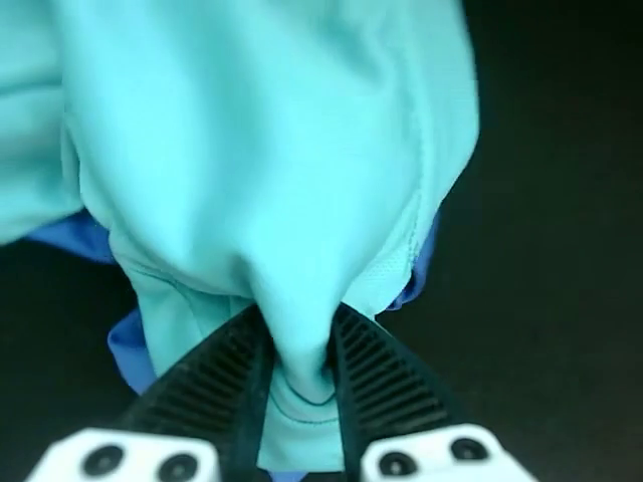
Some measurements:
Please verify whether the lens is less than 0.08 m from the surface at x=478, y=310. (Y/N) N
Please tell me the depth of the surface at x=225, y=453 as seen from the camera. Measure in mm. 79 mm
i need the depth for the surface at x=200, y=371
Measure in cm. 9.8 cm
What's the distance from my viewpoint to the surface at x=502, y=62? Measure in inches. 7.6 in
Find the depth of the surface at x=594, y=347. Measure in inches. 8.1 in
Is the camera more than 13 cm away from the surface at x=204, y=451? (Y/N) N
